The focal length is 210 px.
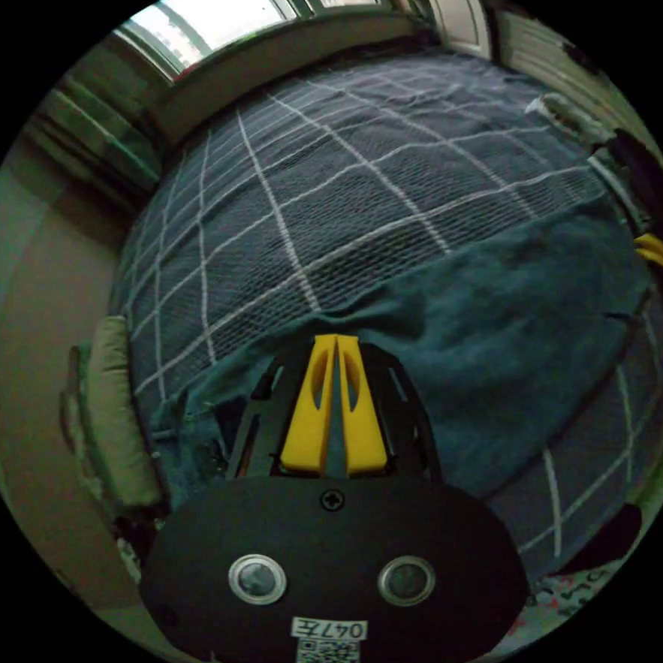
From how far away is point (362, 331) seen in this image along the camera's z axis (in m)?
0.238

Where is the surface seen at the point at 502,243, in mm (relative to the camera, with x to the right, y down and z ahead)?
(224, -118, 210)

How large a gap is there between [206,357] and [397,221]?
368 mm

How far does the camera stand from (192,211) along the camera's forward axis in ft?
1.557

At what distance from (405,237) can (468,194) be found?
150 mm

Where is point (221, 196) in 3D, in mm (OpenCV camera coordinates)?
(-282, -344, 435)

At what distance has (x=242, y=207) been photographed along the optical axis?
15.24 inches

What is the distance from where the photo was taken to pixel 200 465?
0.253 m

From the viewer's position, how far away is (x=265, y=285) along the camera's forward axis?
30.7 centimetres

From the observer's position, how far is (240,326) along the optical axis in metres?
0.306

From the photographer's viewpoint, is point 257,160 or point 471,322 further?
point 257,160

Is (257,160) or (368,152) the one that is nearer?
(368,152)

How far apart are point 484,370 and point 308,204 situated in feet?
1.167

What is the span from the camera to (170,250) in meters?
0.463

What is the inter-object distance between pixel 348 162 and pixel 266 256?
0.801 ft

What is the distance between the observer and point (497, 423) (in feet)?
0.550

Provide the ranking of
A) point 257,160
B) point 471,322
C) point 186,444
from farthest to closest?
1. point 257,160
2. point 186,444
3. point 471,322

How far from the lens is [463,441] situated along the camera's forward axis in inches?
6.82

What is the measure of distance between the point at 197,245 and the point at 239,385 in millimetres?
355

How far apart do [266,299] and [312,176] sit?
26.6 cm

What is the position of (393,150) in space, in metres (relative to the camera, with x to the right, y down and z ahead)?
(0.117, -0.354, 0.314)

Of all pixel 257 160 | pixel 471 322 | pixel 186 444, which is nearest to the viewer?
pixel 471 322

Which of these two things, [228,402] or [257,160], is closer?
[228,402]
